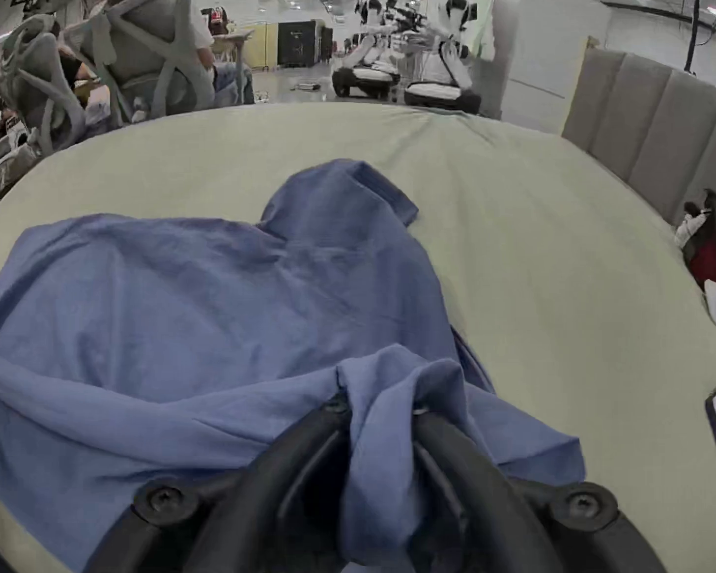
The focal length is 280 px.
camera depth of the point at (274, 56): 5.0 m
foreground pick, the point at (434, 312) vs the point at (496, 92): the point at (434, 312)
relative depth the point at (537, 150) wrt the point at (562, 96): -1.3 m
